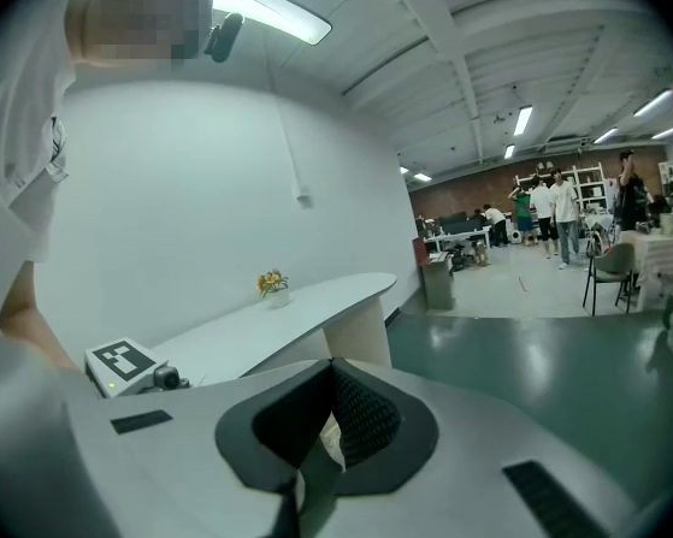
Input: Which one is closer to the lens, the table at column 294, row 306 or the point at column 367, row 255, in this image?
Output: Going with the table at column 294, row 306.
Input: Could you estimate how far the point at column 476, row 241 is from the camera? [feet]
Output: The depth is 12 feet.
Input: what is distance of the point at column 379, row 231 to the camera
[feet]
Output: 6 feet.
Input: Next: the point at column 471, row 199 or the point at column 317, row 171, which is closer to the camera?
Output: Going with the point at column 317, row 171.
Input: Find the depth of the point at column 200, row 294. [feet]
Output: The camera is 2 feet from the point at column 200, row 294.
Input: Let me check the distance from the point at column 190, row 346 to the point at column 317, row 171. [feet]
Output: About 4 feet.
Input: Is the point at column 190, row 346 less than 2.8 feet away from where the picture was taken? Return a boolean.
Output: True
